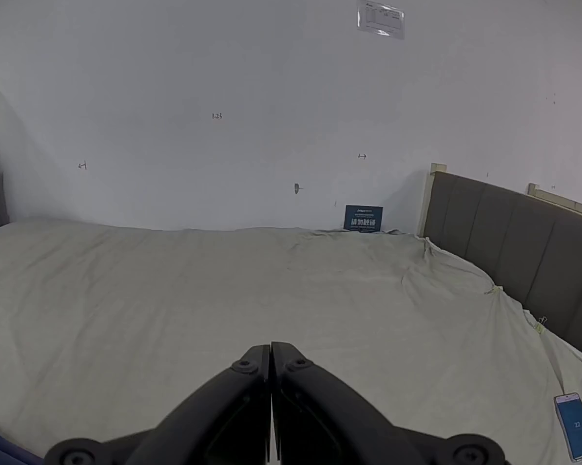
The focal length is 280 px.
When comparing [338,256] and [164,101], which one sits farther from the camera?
[164,101]

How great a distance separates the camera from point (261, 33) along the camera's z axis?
0.917m

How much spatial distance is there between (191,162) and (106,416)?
96.2 cm

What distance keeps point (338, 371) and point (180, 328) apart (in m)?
0.310

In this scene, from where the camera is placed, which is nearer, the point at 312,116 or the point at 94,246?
the point at 94,246

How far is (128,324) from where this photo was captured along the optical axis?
18.94 inches

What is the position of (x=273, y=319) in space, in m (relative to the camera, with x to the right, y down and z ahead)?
(-0.035, 0.183, 0.566)

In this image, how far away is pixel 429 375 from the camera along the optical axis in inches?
16.35

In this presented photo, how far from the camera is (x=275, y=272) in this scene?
764 mm

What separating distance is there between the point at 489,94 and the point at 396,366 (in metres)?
1.410

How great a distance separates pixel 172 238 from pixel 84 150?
621 mm

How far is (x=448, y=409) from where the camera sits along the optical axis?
342 mm

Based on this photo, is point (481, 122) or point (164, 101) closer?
point (164, 101)

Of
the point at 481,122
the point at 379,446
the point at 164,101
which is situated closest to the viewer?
the point at 379,446

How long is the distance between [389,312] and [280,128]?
0.801 meters

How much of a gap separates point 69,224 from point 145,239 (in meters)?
0.454

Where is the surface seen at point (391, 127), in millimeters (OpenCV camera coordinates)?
(438, -449, 1098)

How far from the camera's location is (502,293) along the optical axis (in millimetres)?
610

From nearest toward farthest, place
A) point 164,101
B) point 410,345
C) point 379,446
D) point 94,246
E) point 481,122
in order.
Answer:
point 379,446 < point 410,345 < point 94,246 < point 164,101 < point 481,122

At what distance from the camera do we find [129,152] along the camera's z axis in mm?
1008

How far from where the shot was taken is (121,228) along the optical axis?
1041 mm

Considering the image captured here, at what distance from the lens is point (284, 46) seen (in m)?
0.946

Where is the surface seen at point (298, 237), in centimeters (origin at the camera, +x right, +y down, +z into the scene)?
(2.7, 2.1, 105.9)
